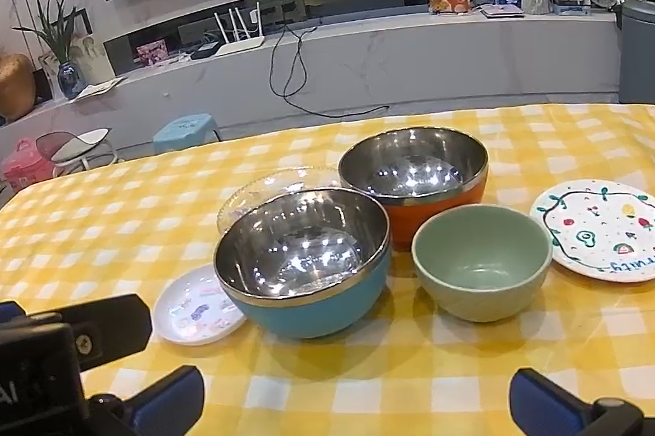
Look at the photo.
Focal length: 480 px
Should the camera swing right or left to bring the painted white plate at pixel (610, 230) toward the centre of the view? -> right
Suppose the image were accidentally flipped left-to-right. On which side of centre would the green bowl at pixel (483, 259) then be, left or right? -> left
